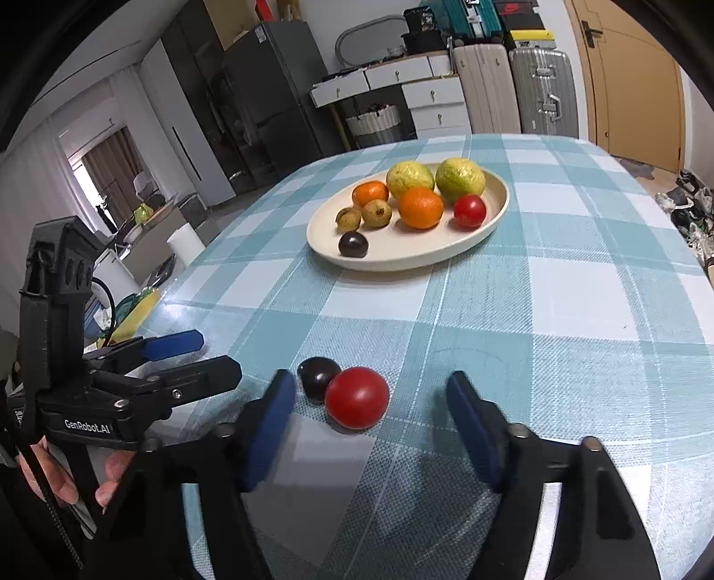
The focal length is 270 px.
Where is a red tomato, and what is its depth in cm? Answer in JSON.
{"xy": [358, 395], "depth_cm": 12.3}
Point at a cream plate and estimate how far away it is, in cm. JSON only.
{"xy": [397, 246], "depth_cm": 23.5}
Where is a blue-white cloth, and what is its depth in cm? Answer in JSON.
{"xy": [579, 319], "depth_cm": 13.4}
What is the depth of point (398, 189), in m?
0.255
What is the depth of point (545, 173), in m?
0.268
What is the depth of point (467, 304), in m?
0.172
